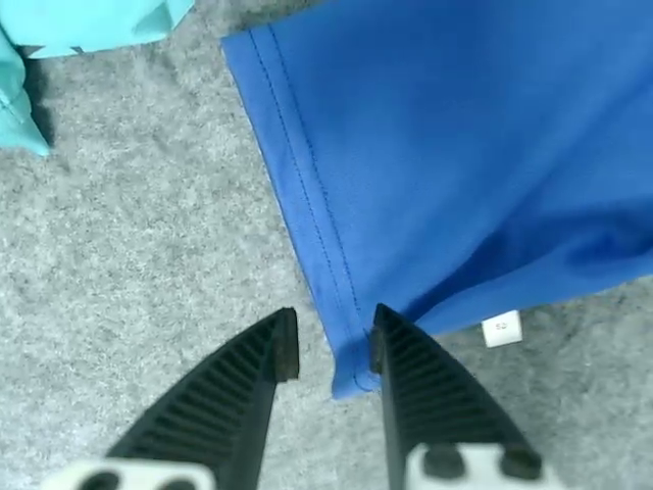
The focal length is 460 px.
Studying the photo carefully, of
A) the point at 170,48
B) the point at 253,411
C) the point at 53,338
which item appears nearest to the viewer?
the point at 253,411

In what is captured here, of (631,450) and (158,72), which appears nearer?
(158,72)

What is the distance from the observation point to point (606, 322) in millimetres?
209

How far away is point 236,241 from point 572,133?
0.138 m

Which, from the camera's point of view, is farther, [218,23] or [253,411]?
[218,23]

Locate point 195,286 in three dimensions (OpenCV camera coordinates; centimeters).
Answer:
(-5.7, 1.8, 20.2)

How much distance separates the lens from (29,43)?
0.152 m

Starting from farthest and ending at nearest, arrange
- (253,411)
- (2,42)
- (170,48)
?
1. (170,48)
2. (2,42)
3. (253,411)

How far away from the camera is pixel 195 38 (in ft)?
0.556

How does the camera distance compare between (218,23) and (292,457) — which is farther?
(292,457)

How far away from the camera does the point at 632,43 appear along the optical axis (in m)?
0.163

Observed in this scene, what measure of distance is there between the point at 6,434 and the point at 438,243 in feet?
0.751

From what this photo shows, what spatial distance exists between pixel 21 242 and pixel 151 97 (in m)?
0.085

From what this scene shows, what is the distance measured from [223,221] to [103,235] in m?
0.051

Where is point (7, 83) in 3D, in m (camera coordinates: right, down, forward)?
(-0.106, -0.055, 0.154)

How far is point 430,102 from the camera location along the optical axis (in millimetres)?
169

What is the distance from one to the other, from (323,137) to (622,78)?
4.35 inches

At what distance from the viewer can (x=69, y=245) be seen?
19.7cm

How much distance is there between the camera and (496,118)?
171mm

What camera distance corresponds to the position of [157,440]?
82 mm

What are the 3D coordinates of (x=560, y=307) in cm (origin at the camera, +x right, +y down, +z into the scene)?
(10.5, 2.8, 20.6)

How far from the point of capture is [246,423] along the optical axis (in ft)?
0.292

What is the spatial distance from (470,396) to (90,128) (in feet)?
0.545
